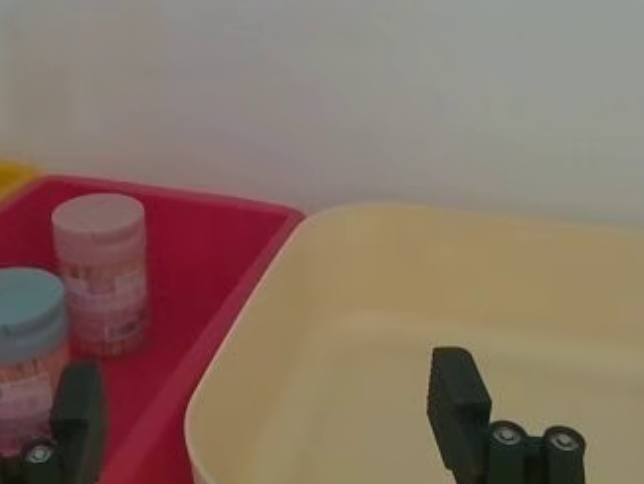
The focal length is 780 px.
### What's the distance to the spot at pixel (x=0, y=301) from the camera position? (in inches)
~12.5 inches

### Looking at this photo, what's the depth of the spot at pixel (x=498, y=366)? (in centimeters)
~42.6 centimeters

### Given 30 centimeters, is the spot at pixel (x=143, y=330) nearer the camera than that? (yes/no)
No

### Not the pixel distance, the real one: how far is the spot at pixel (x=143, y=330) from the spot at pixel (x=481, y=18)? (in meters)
~0.251 meters

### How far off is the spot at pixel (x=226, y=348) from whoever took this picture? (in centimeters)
~30.8 centimeters

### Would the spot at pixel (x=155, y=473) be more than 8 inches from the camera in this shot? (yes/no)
Yes

